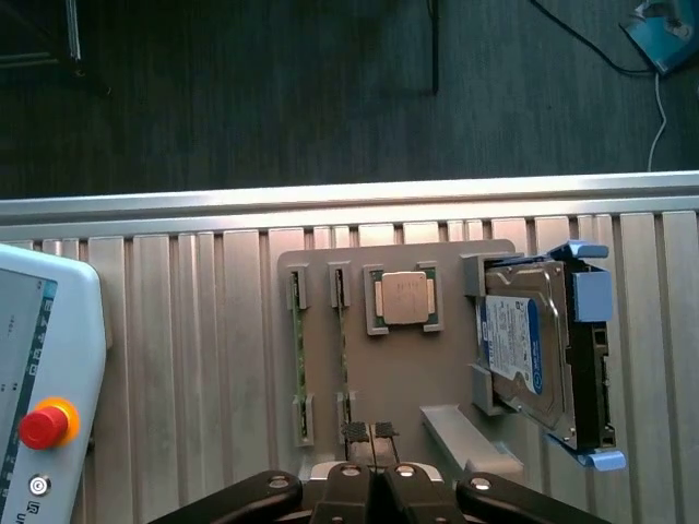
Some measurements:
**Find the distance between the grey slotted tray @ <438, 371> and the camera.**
37.2 centimetres

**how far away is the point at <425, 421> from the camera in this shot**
36.4 centimetres

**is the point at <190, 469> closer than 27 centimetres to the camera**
no

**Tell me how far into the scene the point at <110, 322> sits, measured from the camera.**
37.3 centimetres

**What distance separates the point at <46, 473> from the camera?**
33.0 centimetres

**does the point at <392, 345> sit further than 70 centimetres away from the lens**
no

